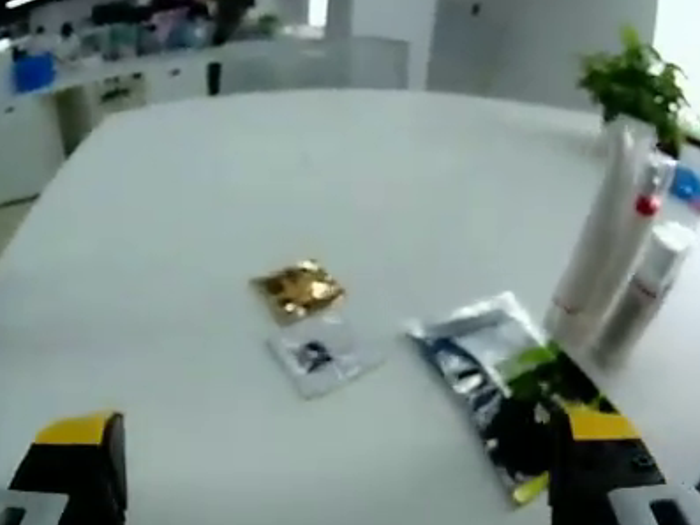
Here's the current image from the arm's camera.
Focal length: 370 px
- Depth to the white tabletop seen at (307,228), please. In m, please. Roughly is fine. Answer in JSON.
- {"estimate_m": 0.39}
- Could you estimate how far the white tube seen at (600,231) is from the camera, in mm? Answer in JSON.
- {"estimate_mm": 222}
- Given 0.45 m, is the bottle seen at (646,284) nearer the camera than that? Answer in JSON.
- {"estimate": true}
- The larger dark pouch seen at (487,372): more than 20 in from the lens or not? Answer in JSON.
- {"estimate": false}
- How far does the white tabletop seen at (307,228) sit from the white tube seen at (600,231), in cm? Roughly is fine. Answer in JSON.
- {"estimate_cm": 28}
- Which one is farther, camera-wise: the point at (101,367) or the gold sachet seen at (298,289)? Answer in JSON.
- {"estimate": "gold sachet seen at (298,289)"}
